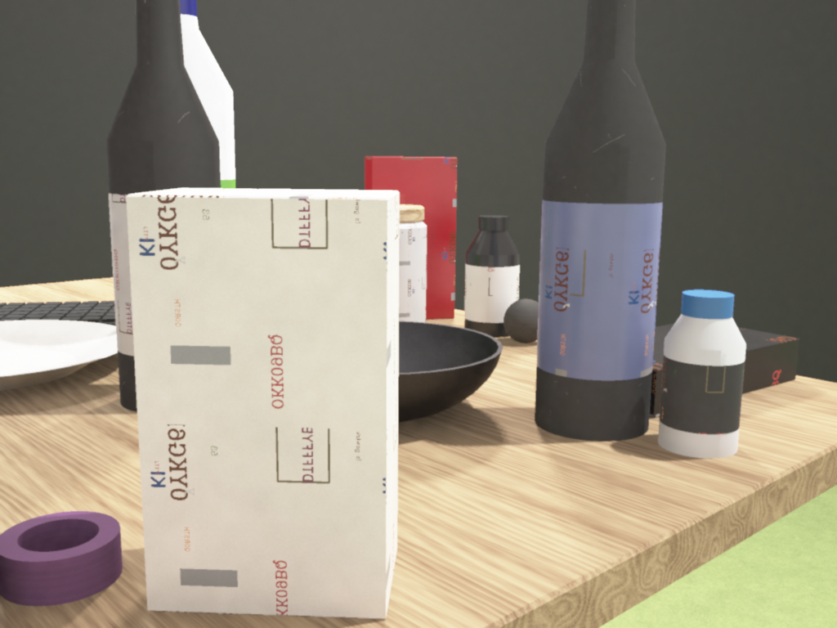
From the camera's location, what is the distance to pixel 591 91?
52.2cm

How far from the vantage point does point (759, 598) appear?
2.043 metres

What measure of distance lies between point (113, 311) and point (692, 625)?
156.1cm

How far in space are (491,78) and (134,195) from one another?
9.870 ft

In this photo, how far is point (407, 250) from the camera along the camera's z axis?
2.784 feet

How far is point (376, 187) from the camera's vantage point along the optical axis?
0.900m

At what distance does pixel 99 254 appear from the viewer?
9.545 feet

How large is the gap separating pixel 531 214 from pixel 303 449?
306.3cm

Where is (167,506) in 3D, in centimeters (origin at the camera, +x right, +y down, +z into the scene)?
(-9.6, 7.4, 32.8)

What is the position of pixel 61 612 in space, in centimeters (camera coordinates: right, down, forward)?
(-14.0, 11.7, 33.5)

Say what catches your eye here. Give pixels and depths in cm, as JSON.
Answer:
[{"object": "bottle", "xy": [490, 276], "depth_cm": 84.3}]

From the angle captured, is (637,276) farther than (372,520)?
Yes

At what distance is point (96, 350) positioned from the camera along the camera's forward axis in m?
0.737

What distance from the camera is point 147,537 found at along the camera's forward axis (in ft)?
1.085

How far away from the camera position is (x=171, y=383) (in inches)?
12.55

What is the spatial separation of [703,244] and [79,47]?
97.45 inches

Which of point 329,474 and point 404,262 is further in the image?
point 404,262
